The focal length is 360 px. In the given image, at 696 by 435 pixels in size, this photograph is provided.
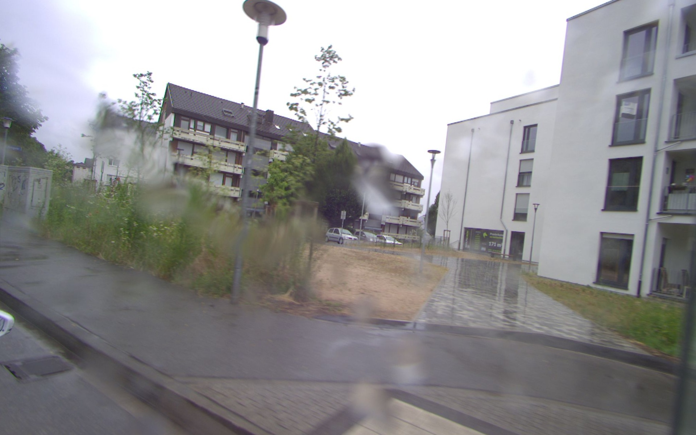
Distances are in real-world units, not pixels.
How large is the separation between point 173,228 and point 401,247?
978 inches

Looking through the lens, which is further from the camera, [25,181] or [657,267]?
[657,267]

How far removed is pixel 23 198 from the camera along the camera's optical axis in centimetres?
985

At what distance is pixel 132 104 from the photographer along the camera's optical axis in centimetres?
1217

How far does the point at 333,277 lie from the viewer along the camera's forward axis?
979 cm

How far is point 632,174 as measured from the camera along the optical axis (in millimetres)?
16214

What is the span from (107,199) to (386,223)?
52.1m

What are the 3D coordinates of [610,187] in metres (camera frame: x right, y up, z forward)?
(12.31, 1.79, 16.87)

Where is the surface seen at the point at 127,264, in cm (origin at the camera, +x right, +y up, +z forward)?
(-437, -71, 705)

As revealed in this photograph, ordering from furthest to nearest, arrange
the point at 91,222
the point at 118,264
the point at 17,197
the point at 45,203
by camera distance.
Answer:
the point at 17,197 > the point at 45,203 > the point at 91,222 > the point at 118,264

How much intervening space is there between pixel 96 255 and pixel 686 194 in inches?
798

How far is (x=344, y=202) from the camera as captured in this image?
44.4 meters

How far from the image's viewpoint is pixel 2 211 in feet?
36.8

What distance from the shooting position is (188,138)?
4067 centimetres

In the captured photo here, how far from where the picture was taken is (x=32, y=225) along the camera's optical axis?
31.0 feet

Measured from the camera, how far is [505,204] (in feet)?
108

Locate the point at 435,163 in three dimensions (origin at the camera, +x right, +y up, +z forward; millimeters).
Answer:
(3336, 2394, 13877)

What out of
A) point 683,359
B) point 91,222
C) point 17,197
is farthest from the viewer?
point 17,197

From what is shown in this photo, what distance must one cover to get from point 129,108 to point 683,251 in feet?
76.7

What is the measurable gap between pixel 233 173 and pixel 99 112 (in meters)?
26.5

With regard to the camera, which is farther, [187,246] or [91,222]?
[91,222]

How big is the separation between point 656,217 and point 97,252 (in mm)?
19844

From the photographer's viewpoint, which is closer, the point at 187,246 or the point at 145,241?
the point at 187,246
